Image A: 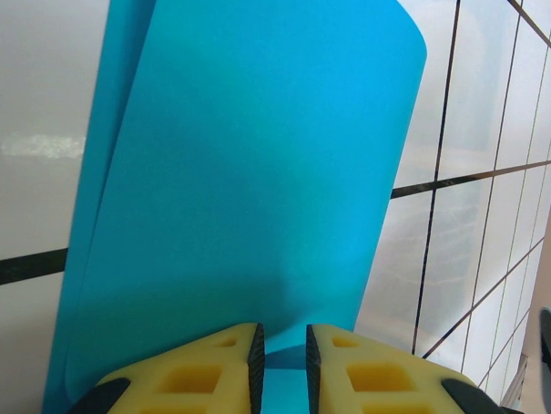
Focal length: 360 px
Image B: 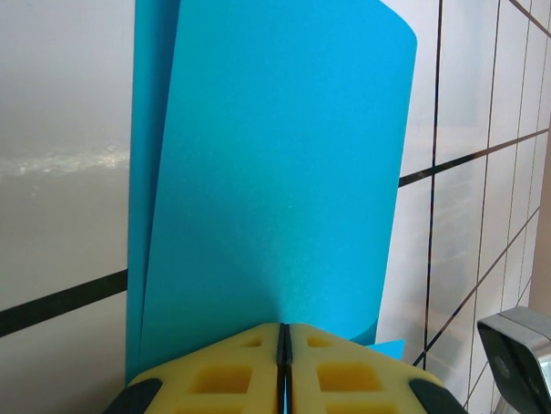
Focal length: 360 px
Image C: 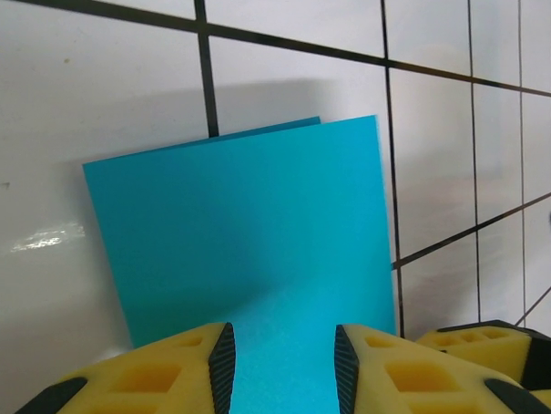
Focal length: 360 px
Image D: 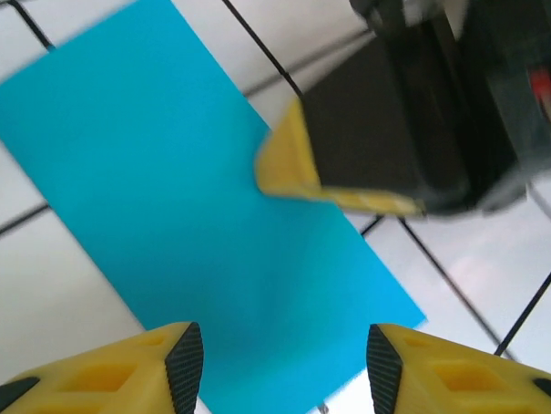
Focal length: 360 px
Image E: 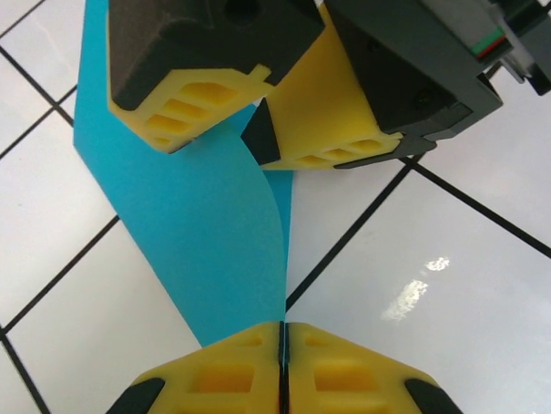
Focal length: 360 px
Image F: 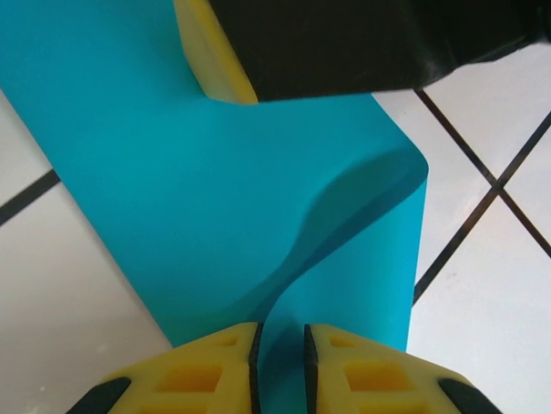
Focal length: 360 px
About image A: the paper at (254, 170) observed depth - 8.6 centimeters.
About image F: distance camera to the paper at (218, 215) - 10.6 centimeters.
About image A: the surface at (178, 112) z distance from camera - 7.0 centimeters.
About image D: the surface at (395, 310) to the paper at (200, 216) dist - 9.1 centimeters.
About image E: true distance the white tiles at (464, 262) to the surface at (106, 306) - 16.8 centimeters.
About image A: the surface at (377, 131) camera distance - 12.1 centimeters.
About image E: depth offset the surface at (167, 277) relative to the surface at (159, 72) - 9.7 centimeters.
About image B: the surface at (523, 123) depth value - 32.3 centimeters.
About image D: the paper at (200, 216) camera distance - 15.9 centimeters.
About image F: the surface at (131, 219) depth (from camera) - 9.9 centimeters.
